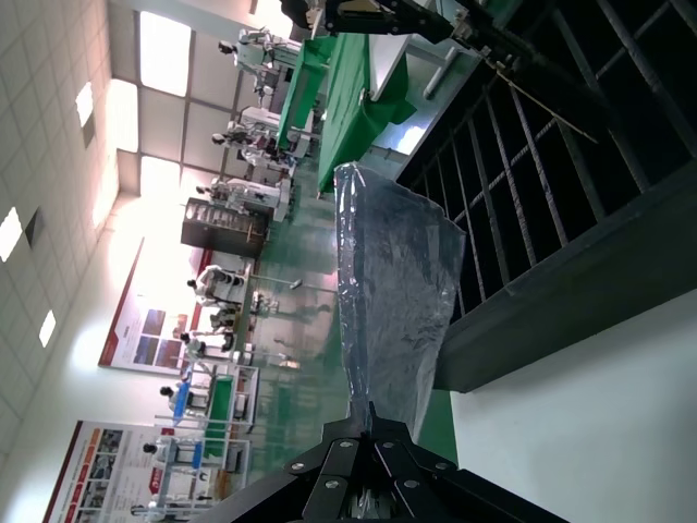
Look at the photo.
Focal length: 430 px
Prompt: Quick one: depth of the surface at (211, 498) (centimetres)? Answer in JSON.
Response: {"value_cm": 611.8}

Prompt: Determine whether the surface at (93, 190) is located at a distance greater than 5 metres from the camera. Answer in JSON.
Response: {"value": true}

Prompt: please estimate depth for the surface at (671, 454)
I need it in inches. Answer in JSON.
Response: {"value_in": 14.7}

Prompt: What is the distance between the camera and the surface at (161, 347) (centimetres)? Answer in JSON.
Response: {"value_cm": 765.6}

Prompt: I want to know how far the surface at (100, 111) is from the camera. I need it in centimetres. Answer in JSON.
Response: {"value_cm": 673.3}

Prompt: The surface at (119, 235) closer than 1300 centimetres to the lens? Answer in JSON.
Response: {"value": true}

